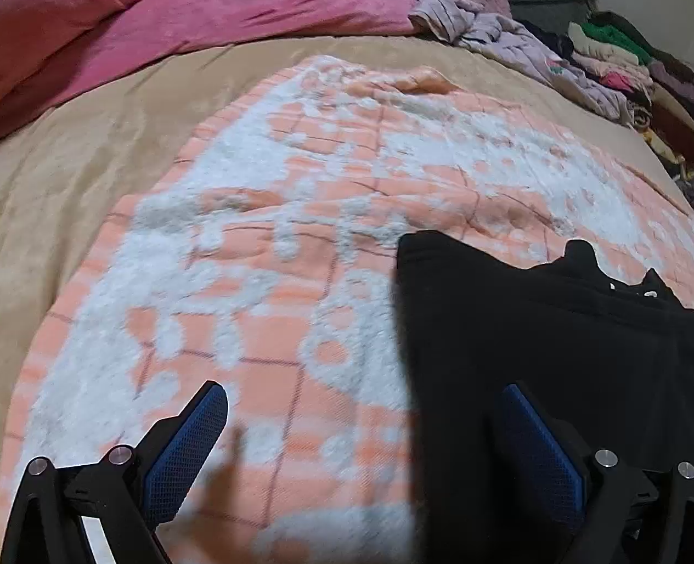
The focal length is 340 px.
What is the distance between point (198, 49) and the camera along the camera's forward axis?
44.2 centimetres

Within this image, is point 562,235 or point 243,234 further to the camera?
point 562,235

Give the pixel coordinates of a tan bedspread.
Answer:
[33,208]

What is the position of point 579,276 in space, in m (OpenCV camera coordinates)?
(0.162, -0.005, 0.196)

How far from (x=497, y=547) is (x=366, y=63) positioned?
57.3 cm

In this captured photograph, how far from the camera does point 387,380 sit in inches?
6.23

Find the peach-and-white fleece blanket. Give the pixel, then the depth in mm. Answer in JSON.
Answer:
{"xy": [264, 252], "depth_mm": 182}

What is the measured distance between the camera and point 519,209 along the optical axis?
0.236 meters

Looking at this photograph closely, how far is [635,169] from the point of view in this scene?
457 millimetres

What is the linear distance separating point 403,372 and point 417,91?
361 mm

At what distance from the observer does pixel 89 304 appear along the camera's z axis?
15.2 cm

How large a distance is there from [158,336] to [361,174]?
181 mm

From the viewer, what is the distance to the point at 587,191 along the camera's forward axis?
1.029 feet

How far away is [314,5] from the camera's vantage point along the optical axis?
505mm

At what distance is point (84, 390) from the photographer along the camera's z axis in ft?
0.416

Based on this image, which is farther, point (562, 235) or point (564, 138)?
point (564, 138)

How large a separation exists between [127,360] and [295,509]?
10.9 centimetres

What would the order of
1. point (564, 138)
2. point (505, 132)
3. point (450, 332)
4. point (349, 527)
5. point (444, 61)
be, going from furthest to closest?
point (444, 61) → point (564, 138) → point (505, 132) → point (450, 332) → point (349, 527)

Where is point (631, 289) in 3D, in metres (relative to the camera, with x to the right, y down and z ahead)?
(0.243, 0.004, 0.214)

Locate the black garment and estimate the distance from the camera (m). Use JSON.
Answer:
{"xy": [554, 339], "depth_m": 0.154}
